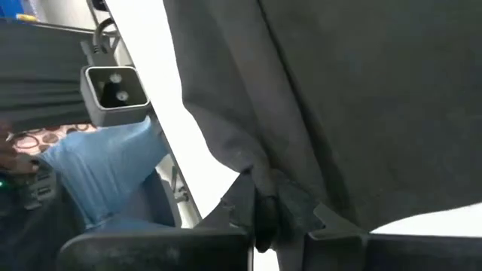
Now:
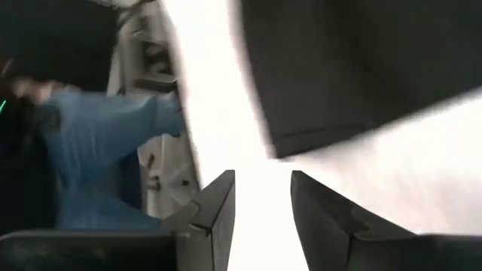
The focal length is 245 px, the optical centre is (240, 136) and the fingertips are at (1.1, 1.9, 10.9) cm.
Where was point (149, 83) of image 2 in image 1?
[120, 111]
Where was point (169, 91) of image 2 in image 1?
[145, 116]
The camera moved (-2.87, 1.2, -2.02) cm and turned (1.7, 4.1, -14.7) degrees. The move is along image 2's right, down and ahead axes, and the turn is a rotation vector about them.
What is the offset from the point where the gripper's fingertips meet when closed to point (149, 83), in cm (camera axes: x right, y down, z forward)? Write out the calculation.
Same point in image 1: (120, 111)
Lens distortion: small
Without the rotation = (120, 111) rotated by (-1.7, -4.1, 14.7) degrees = (108, 85)
Shift in x = 108 - 149 = -41 px
Pixels from centre = 108 - 240 = -132 px
Depth = (focal length × move right - pixels from centre × move ahead) / shift = (245 × (-2.87) - (-132) × (-2.02)) / (-41) = (-703.15 - 266.64) / (-41) = -969.79 / (-41) = 23.7 cm
Right of the camera = (x - centre x) × depth / focal length = (149 - 240) × 23.7 / 245 = -8.8 cm
Down from the camera = (y - centre y) × depth / focal length = (83 - 136) × 23.7 / 245 = -5.1 cm
Offset = (right, down, depth) - fingertips = (-8.8, -5.1, 23.7) - (1.1, 1.9, 10.9) = (-9.9, -7.0, 12.8) cm
Between the fingers? no
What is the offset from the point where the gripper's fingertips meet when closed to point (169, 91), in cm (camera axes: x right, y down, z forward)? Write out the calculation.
Same point in image 1: (145, 116)
Lens distortion: small
Without the rotation = (145, 116) rotated by (-1.7, -4.1, 14.7) degrees = (132, 96)
Shift in x = 132 - 169 = -37 px
Pixels from centre = 132 - 240 = -108 px
Depth = (focal length × move right - pixels from centre × move ahead) / shift = (245 × (-2.87) - (-108) × (-2.02)) / (-37) = (-703.15 - 218.16) / (-37) = -921.31 / (-37) = 24.9 cm
Right of the camera = (x - centre x) × depth / focal length = (169 - 240) × 24.9 / 245 = -7.2 cm
Down from the camera = (y - centre y) × depth / focal length = (91 - 136) × 24.9 / 245 = -4.6 cm
Offset = (right, down, depth) - fingertips = (-7.2, -4.6, 24.9) - (1.1, 1.9, 10.9) = (-8.3, -6.5, 14.0) cm
Between the fingers? no
